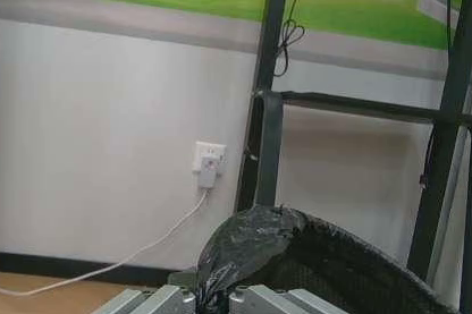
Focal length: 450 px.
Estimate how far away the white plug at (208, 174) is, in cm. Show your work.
Physical size ~ 8.8 cm
Opposite edges: (206, 188), (211, 157)
Size in the image = sqrt((211 - 206)**2 + (188 - 157)**2) = 31 px
Distance from the camera = focal length * physical size / size in the image = 450 * 8.8 / 31 = 127.7 cm
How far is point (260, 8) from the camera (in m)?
1.202
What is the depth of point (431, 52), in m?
1.254
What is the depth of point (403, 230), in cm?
133.5
